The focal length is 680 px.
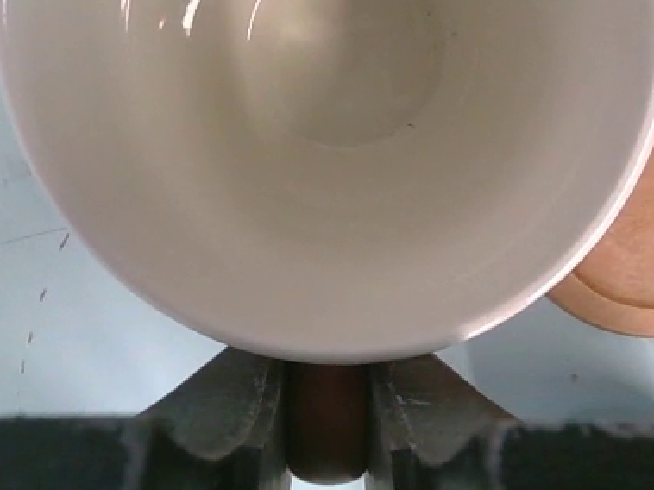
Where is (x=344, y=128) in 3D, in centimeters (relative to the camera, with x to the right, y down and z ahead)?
(0.4, -2.4, 13.8)

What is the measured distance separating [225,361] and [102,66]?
46mm

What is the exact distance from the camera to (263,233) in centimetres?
11.0

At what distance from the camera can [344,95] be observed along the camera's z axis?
0.136 metres

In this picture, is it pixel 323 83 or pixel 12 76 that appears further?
pixel 323 83

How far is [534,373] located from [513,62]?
13.1cm

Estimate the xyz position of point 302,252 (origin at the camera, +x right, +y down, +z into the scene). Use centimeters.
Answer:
(-0.4, 0.1, 10.8)

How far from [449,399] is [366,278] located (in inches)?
1.00

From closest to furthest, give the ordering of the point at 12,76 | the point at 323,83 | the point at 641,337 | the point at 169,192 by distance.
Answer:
the point at 12,76, the point at 169,192, the point at 323,83, the point at 641,337

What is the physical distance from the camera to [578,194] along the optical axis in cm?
9.2

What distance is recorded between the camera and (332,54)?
0.134 metres

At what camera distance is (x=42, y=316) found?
214mm

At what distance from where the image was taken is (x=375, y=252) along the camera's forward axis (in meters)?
0.109

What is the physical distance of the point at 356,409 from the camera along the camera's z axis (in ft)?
0.350

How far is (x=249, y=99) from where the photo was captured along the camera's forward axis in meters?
0.130

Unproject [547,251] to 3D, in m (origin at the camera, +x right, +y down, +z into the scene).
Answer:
(0.030, 0.001, 0.091)

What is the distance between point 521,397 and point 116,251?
164 mm

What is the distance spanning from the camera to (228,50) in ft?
0.410

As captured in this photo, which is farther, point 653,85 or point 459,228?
point 459,228

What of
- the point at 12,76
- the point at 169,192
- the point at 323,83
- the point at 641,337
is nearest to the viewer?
the point at 12,76

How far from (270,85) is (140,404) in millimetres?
131

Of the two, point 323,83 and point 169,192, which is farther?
point 323,83

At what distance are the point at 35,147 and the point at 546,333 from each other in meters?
0.169
